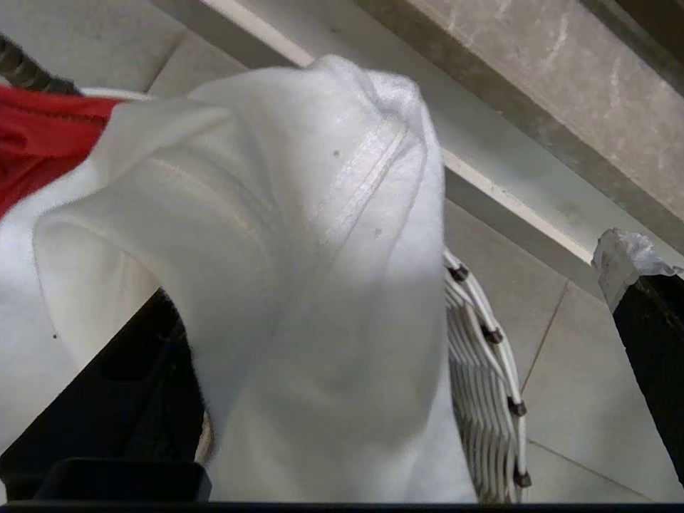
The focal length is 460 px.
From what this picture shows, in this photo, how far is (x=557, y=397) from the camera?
0.645 meters

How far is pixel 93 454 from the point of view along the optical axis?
65 mm

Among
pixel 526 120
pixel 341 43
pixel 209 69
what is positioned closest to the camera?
pixel 526 120

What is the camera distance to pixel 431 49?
0.336m

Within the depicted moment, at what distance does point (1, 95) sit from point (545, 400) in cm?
67.6

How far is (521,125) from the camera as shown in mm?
363

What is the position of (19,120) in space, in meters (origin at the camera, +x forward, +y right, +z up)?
(0.190, -0.125, 0.053)

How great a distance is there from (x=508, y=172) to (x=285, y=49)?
27.2 centimetres

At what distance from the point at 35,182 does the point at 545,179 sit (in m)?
0.447

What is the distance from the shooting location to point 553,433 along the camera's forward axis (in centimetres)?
64.2

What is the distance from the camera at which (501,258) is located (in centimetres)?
62.9

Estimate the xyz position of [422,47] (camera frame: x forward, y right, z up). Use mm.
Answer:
(339, 60, 156)

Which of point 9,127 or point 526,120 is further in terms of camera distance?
point 526,120

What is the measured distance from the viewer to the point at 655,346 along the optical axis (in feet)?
0.289

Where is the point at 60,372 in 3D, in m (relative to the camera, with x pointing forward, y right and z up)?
(0.160, -0.093, -0.038)

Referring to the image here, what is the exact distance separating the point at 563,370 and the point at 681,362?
0.643 meters

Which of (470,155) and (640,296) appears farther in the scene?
(470,155)

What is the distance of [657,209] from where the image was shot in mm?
368

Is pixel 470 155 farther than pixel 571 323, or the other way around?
pixel 571 323

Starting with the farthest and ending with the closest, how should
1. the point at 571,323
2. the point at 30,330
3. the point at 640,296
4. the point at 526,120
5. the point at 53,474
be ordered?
the point at 571,323 → the point at 526,120 → the point at 30,330 → the point at 640,296 → the point at 53,474

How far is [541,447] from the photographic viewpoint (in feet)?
2.088

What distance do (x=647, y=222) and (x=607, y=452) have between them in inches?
17.69
